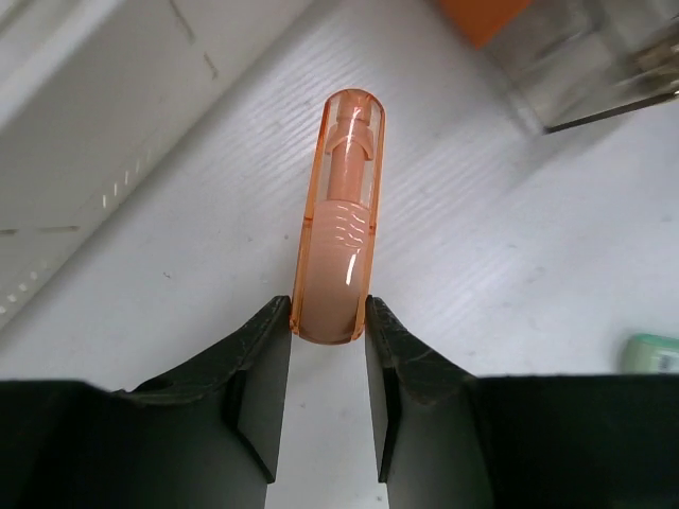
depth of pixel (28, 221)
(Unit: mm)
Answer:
The depth is 124 millimetres.
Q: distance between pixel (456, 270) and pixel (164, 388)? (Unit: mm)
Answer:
The distance is about 148 millimetres.
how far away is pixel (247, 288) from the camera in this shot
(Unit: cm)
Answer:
That's 18.4 centimetres.
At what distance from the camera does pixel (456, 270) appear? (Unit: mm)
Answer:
Close to 191 millimetres.
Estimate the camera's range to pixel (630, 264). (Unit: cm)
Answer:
Looks like 19.9 centimetres.
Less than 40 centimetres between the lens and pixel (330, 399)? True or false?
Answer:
true
